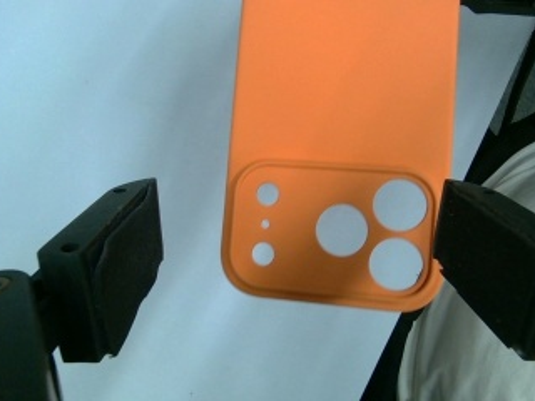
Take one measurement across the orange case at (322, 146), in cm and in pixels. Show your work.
Actual span: about 7.3 cm
Endpoints: (231, 139), (450, 157)
Span in pixels = sqrt((450 - 231)^2 + (157 - 139)^2) = 220 px
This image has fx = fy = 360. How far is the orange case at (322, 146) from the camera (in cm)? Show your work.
Depth = focal length * actual span / span in pixels = 360 * 7.3 / 220 = 11.9 cm
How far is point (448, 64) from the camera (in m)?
0.120
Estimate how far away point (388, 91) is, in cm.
12.1
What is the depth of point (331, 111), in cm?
12.3
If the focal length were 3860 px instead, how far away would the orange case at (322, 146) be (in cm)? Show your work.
Depth = focal length * actual span / span in pixels = 3860 * 7.3 / 220 = 128.1 cm
